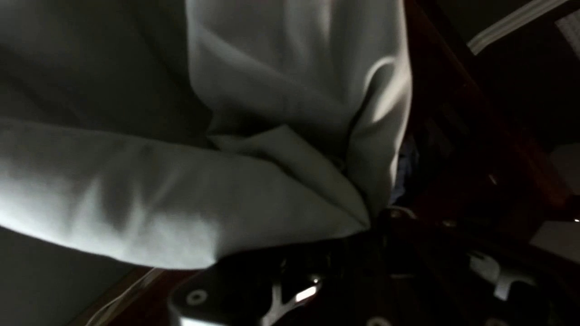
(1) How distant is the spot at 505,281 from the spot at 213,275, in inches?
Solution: 3.5 in
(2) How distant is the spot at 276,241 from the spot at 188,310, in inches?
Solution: 1.3 in
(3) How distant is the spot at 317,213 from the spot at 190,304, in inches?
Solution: 1.9 in
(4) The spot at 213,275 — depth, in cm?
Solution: 9.3 cm
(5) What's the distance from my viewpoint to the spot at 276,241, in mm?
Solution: 105 mm
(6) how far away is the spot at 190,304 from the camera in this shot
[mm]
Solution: 83 mm
